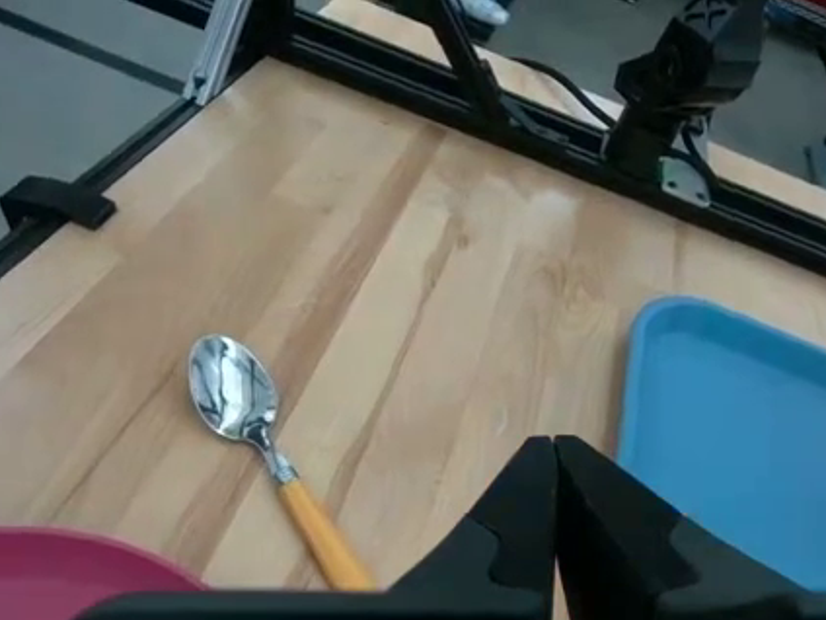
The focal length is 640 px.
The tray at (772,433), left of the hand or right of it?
Right, as far as I can tell.
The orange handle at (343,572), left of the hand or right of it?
Left, as far as I can tell.
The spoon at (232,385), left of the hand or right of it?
Left, as far as I can tell.
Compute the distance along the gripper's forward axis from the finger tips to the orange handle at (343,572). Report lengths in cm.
Roughly 14.7 cm.
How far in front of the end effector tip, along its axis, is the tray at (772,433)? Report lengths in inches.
12.0 in.
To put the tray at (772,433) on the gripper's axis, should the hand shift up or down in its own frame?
In the end effector's frame, the vertical direction toward the tray at (772,433) is down.
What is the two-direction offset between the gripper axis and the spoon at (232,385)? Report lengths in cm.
To line the gripper up with the spoon at (232,385) in its own frame, it should move 14.6 cm to the left and 7.7 cm down.
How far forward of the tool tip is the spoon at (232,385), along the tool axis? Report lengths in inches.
Approximately 8.3 in.
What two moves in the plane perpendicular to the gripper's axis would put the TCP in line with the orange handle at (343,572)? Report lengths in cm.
It's 7.8 cm to the left and 14.6 cm down.
